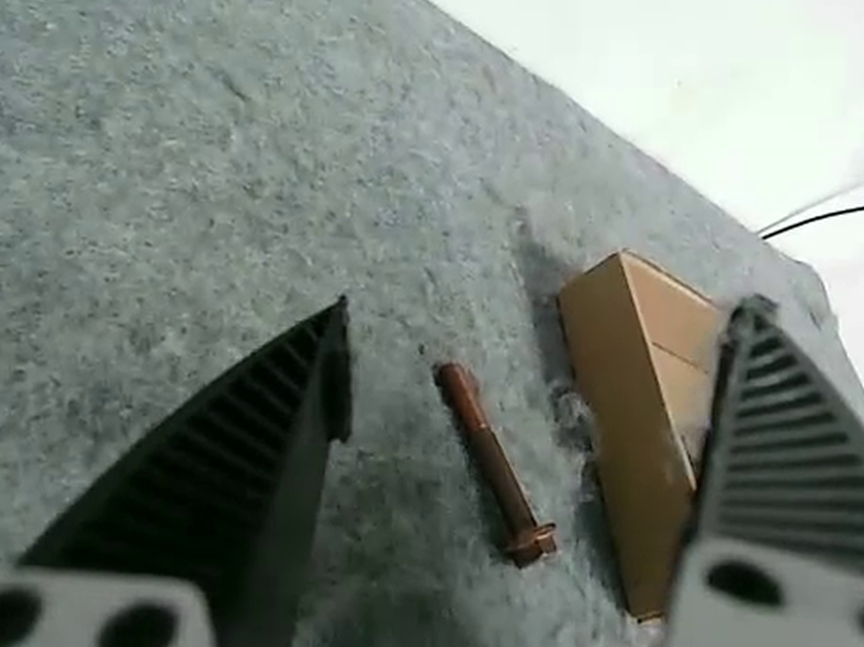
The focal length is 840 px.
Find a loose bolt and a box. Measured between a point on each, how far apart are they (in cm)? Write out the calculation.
Loose bolt: at (493, 459), depth ≈ 29.2 cm
Box: at (642, 412), depth ≈ 33.9 cm
Offset across the image ≈ 6.5 cm
Depth offset = 33.9 - 29.2 = 4.7 cm
Straight-line distance = sqrt(offset across the image^2 + depth offset^2) = sqrt(6.5^2 + 4.7^2) = 8.0 cm
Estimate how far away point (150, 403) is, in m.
0.220
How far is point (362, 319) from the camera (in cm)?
29.6
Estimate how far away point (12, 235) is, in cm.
22.0
